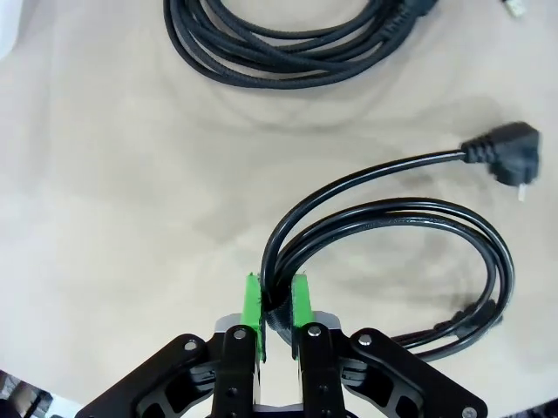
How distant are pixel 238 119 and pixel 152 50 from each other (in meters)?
0.067

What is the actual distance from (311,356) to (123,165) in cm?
15.9

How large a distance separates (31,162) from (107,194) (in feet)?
0.242

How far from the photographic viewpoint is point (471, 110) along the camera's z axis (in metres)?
0.161

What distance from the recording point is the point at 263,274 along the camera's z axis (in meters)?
0.146

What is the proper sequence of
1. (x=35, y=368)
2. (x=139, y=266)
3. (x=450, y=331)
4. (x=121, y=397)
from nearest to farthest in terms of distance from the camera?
1. (x=121, y=397)
2. (x=450, y=331)
3. (x=139, y=266)
4. (x=35, y=368)

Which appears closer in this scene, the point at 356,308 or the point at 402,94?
the point at 402,94

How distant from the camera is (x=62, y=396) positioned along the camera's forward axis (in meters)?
0.290

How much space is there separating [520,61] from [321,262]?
19.6cm

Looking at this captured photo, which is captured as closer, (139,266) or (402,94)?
(402,94)

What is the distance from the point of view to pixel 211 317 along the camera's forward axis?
22.2 cm

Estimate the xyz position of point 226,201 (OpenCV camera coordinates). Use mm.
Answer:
(-31, -9, 189)

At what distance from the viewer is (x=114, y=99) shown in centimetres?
16.6

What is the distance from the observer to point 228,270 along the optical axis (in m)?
0.206

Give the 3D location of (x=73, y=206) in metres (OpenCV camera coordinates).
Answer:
(-0.145, -0.006, 0.193)

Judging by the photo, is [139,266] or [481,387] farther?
[481,387]

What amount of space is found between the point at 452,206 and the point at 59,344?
0.355 m

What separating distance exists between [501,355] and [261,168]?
0.295 m

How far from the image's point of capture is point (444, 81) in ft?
0.513

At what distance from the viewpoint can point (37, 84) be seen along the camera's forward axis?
16.0 cm

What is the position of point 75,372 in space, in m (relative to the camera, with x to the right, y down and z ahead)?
(-0.220, 0.171, 0.264)

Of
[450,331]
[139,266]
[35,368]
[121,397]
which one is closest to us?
[121,397]

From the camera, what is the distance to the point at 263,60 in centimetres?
14.6
